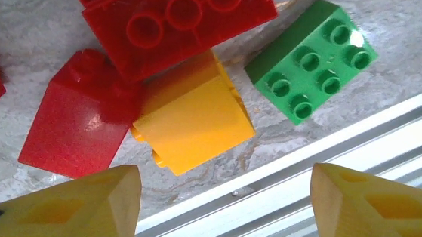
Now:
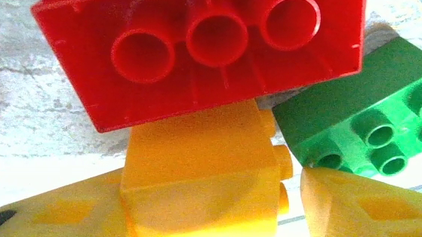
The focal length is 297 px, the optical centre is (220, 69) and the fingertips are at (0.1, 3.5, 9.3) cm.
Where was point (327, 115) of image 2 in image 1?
[275, 58]
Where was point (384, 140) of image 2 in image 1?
[315, 65]
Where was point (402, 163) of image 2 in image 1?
[338, 83]
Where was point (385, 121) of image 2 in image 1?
[310, 51]
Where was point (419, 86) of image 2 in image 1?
[327, 23]
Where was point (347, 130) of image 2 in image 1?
[289, 64]
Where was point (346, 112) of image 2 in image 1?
[285, 52]
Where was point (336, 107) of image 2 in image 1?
[280, 52]
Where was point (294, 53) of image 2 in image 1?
[234, 13]
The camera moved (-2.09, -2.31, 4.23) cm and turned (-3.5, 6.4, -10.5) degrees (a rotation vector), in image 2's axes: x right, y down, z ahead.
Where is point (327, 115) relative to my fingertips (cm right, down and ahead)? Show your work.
In image 1: (275, 58)
Lens distortion: small
With the camera's turn undone = (275, 58) rotated by (3.5, -6.4, 10.5) degrees = (244, 47)
Parallax in x = 244 - 327 = -83 px
Pixels from centre = 244 - 220 = 24 px
Depth = (focal length * move right - pixels from centre * move ahead) / parallax = (297 * (-2.09) - 24 * 4.23) / (-83) = (-620.73 - 101.52) / (-83) = -722.25 / (-83) = 8.7 cm
Right of the camera = (x - centre x) * depth / focal length = (327 - 220) * 8.7 / 297 = 3.1 cm
Down from the camera = (y - centre y) * depth / focal length = (115 - 69) * 8.7 / 297 = 1.3 cm
Offset = (right, down, depth) - fingertips = (3.1, 1.3, 8.7) - (0.1, 3.5, 9.3) = (3.0, -2.2, -0.6) cm
Between the fingers? no
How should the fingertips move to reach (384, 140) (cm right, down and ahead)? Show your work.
In image 1: (315, 65)
Lens distortion: small
With the camera's turn undone = (315, 65) rotated by (3.5, -6.4, 10.5) degrees = (281, 61)
Parallax in x = 281 - 384 = -103 px
Pixels from centre = 281 - 220 = 61 px
Depth = (focal length * move right - pixels from centre * move ahead) / parallax = (297 * (-2.09) - 61 * 4.23) / (-103) = (-620.73 - 258.03) / (-103) = -878.76 / (-103) = 8.5 cm
Right of the camera = (x - centre x) * depth / focal length = (384 - 220) * 8.5 / 297 = 4.7 cm
Down from the camera = (y - centre y) * depth / focal length = (140 - 69) * 8.5 / 297 = 2.0 cm
Offset = (right, down, depth) - fingertips = (4.7, 2.0, 8.5) - (0.1, 3.5, 9.3) = (4.6, -1.5, -0.8) cm
Between the fingers? maybe
